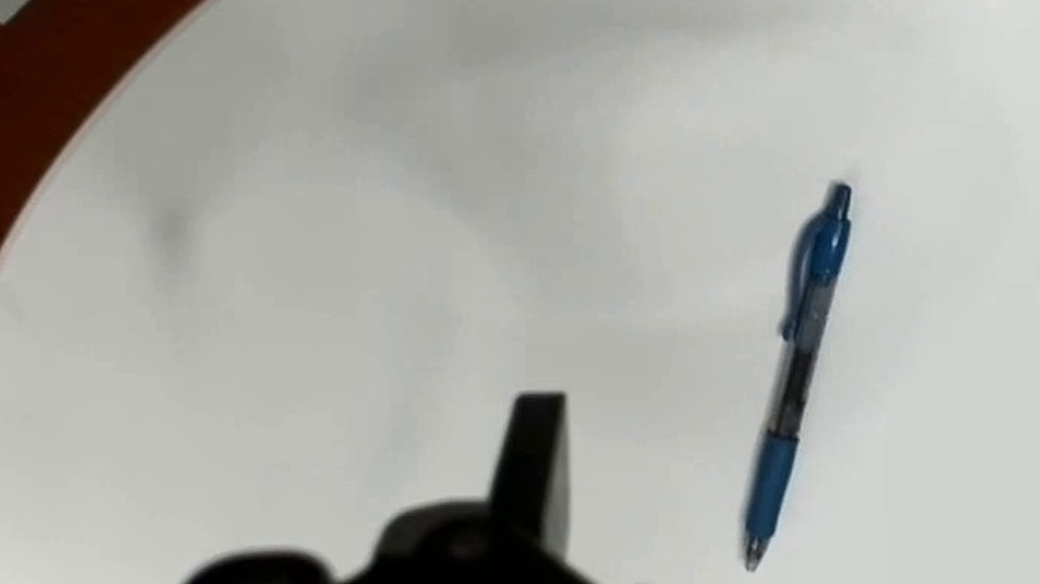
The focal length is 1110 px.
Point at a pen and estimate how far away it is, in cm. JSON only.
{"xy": [795, 382], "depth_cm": 37.8}
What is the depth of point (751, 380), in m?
0.384
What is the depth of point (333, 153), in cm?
34.3
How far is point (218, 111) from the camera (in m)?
0.336
